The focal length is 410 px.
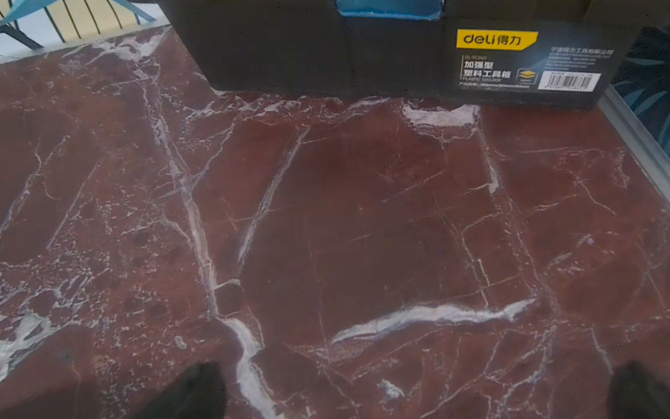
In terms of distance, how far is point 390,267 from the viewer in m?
0.284

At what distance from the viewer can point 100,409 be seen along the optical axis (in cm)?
28.4

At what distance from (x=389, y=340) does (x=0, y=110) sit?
384mm

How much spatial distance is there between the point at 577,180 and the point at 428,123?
0.124 metres

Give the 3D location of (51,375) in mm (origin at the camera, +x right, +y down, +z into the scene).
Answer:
(-166, 90, 299)

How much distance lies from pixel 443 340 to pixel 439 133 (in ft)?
0.485

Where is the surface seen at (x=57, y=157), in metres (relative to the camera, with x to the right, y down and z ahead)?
(-0.217, -0.042, 0.373)

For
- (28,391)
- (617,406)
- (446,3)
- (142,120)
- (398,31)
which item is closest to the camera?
(617,406)

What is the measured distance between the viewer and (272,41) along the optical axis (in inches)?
11.71

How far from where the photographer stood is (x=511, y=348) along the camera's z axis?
0.248 m

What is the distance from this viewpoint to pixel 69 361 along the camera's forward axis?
0.300 meters

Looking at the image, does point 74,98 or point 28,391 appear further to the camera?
point 74,98

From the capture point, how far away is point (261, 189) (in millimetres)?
327

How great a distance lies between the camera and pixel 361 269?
0.943ft

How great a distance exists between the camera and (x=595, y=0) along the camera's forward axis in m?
0.199

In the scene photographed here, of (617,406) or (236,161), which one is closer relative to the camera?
(617,406)

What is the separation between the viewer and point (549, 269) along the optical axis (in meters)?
0.261

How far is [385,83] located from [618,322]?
0.227 m

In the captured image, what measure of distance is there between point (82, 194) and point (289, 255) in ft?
0.564

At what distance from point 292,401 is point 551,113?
27.1 cm

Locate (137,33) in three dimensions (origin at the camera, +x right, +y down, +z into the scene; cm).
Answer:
(-19.0, -16.4, 42.7)

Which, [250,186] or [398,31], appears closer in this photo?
[398,31]

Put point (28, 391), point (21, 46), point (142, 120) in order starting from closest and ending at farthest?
point (28, 391) → point (142, 120) → point (21, 46)
